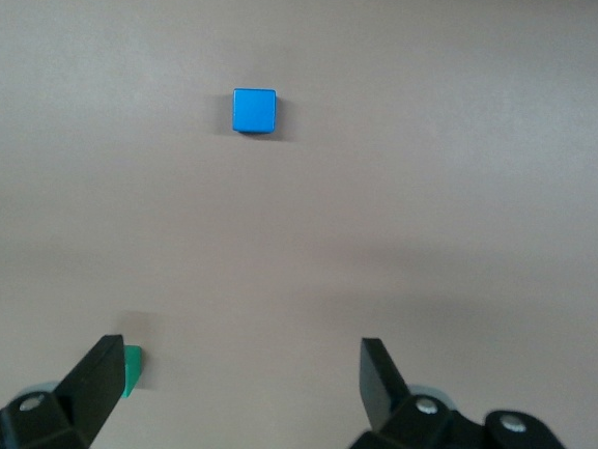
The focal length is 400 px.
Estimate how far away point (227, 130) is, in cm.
53.1
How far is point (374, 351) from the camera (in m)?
0.13
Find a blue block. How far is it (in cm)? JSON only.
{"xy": [253, 104], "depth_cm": 47.8}
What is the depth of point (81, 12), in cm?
50.8
